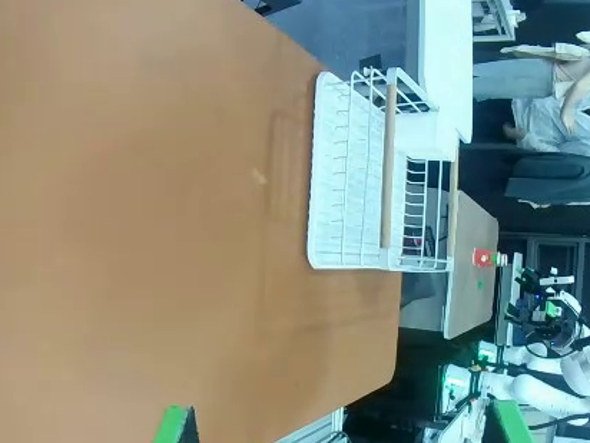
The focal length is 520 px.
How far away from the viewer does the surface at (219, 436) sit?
Around 60.9 cm.

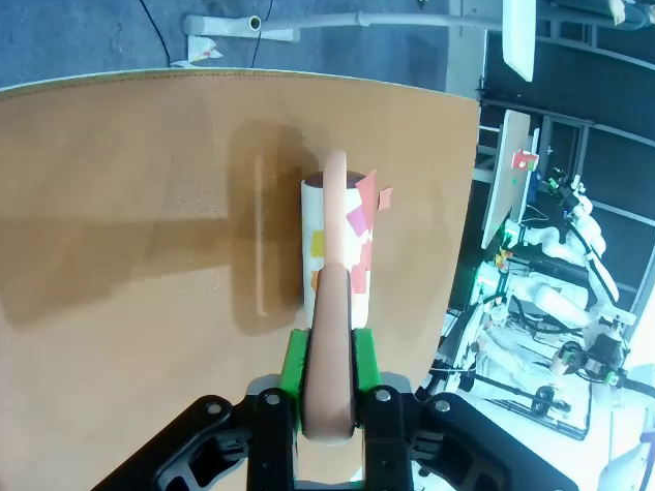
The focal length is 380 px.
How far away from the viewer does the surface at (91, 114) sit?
Around 11.6 cm.

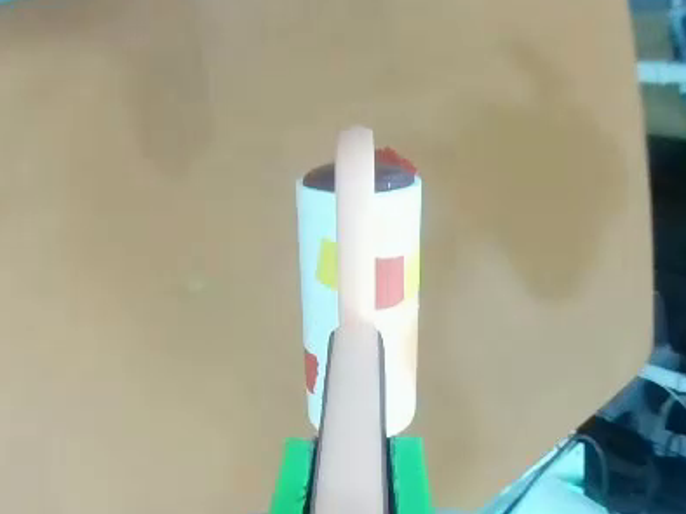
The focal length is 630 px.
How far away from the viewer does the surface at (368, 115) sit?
Around 49.3 cm.

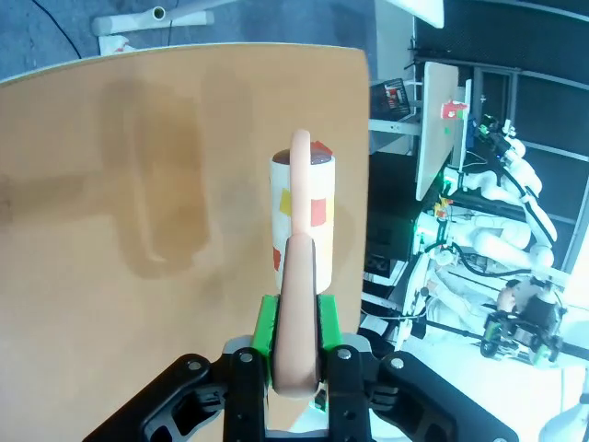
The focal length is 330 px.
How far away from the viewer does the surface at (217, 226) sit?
Around 28.0 cm.

